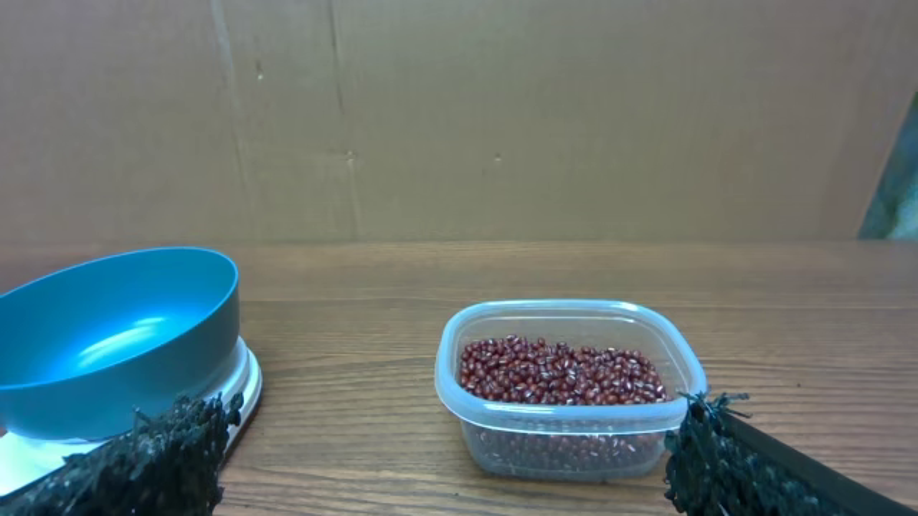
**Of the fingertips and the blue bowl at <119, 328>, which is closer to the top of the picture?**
the blue bowl at <119, 328>

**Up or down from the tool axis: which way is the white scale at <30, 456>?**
down

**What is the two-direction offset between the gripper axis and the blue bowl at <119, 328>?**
27.3 cm to the left, then 13.8 cm down

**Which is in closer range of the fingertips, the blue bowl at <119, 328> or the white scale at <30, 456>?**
the white scale

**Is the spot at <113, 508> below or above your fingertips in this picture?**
below

